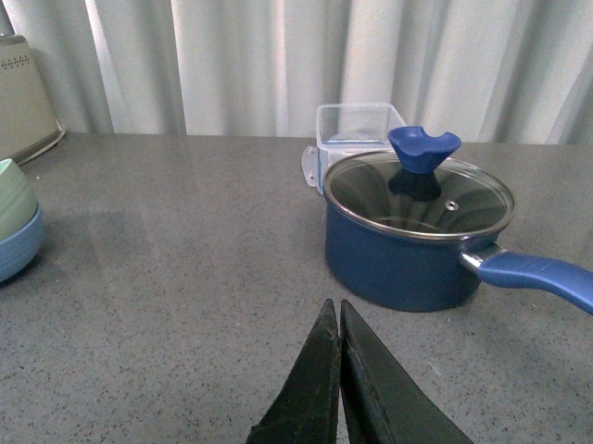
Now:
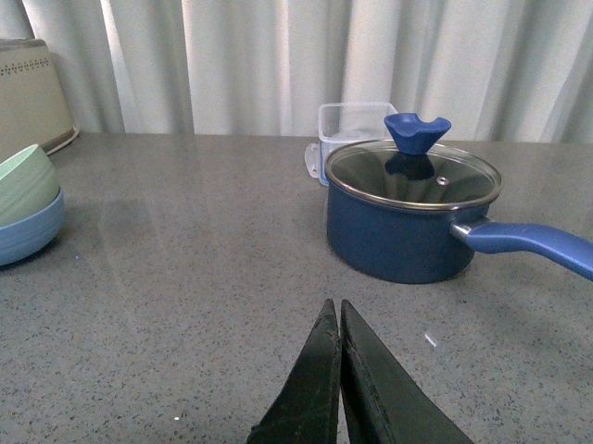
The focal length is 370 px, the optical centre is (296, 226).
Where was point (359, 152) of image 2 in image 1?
[359, 164]
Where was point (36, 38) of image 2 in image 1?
[16, 34]
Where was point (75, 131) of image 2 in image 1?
[61, 132]
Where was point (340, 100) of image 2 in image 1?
[339, 99]
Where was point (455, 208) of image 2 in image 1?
[465, 238]
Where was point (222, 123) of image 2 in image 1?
[216, 123]
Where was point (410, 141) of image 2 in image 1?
[415, 159]
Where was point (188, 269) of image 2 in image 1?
[177, 295]
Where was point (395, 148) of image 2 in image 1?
[397, 161]
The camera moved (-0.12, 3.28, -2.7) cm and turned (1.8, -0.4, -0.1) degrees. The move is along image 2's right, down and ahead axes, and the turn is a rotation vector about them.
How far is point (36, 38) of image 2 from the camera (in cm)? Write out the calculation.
In image 1: (16, 34)
Lens distortion: small
Without the rotation = (16, 34) rotated by (-1.8, 0.4, 0.1) degrees = (25, 49)
Shift in x = 25 - 36 = -11 px
Pixels from centre = 25 - 296 = -271 px
Depth = (focal length * move right - pixels from centre * move ahead) / shift = (370 * (-0.12) - (-271) * (-2.7)) / (-11) = (-44.4 - 731.7) / (-11) = -776.1 / (-11) = 70.6 cm
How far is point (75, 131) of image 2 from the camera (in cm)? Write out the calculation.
In image 1: (61, 132)
Lens distortion: small
Without the rotation = (61, 132) rotated by (-1.8, 0.4, 0.1) degrees = (66, 144)
Shift in y = 144 - 131 = 13 px
Pixels from centre = 144 - 226 = -82 px
Depth = (focal length * move down - pixels from centre * move ahead) / shift = (370 * 3.28 - (-82) * (-2.7)) / 13 = (1213.6 - 221.4) / 13 = 992.2 / 13 = 76.3 cm
